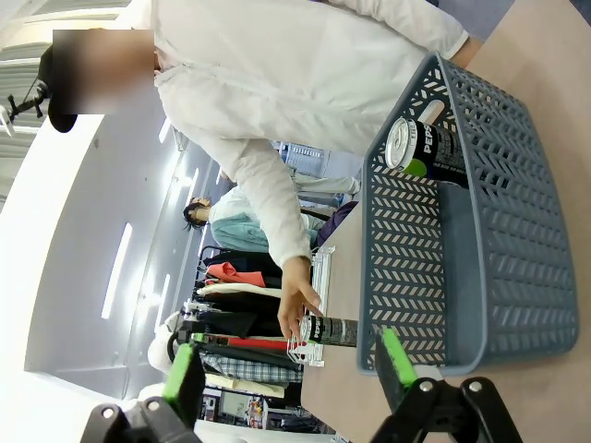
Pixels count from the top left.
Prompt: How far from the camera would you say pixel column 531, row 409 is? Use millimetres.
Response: Around 256 millimetres.

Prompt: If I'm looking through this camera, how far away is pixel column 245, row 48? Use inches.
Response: 21.7 inches or so.

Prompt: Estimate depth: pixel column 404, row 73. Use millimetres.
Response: The camera is 554 millimetres from pixel column 404, row 73.

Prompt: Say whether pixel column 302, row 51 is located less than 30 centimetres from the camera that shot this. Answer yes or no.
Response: No.

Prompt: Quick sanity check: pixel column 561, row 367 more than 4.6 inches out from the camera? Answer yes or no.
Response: Yes.

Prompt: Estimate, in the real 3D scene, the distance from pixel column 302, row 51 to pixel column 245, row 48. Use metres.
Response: roughly 0.105 metres

